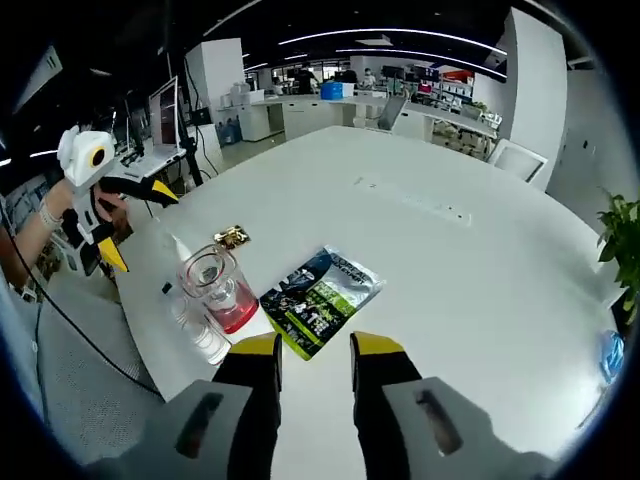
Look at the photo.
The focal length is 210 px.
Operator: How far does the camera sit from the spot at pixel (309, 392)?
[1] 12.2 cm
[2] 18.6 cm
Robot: 2
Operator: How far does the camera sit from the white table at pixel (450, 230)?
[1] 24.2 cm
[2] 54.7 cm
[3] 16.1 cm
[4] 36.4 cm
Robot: 4
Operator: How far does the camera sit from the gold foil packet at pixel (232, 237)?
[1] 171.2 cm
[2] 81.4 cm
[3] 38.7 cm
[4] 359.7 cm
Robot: 3
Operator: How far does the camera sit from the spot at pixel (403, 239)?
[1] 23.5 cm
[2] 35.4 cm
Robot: 2
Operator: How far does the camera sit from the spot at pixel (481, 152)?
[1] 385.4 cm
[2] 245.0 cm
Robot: 2
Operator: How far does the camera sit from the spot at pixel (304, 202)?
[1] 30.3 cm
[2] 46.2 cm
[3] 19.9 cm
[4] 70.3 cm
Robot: 2
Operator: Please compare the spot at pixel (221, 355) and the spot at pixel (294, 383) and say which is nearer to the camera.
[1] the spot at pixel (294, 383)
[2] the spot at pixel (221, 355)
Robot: 2
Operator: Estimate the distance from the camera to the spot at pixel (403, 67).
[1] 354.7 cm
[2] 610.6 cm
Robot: 1
